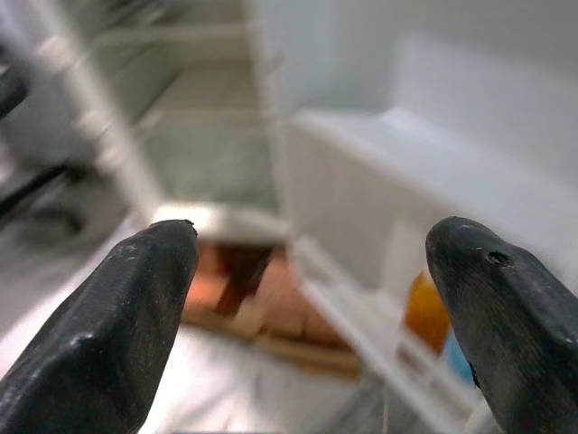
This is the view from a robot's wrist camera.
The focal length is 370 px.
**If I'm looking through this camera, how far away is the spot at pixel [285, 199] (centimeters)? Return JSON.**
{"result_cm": 51.3}

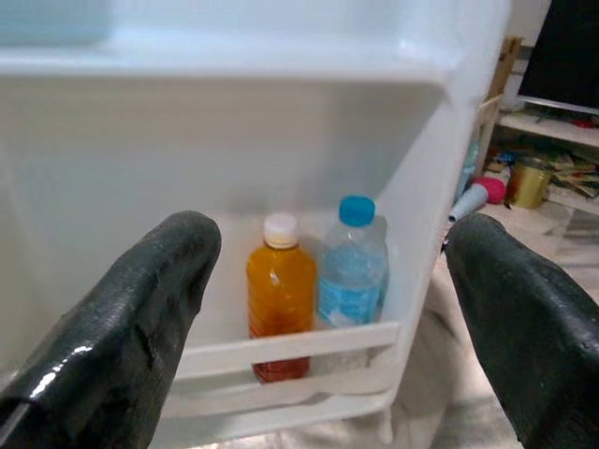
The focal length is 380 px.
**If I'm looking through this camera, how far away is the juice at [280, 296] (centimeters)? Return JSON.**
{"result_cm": 33.1}

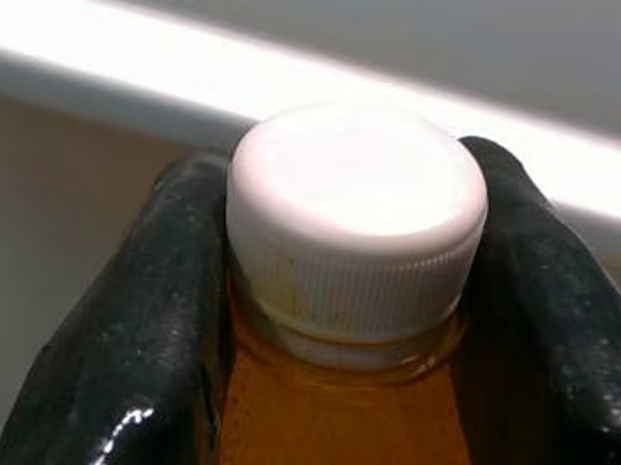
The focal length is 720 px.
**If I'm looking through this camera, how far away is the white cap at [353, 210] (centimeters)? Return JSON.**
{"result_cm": 6.9}

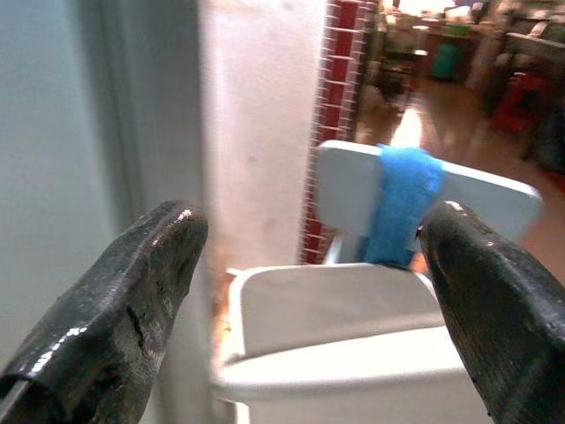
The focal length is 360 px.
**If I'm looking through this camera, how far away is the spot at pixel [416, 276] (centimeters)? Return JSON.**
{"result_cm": 65.7}

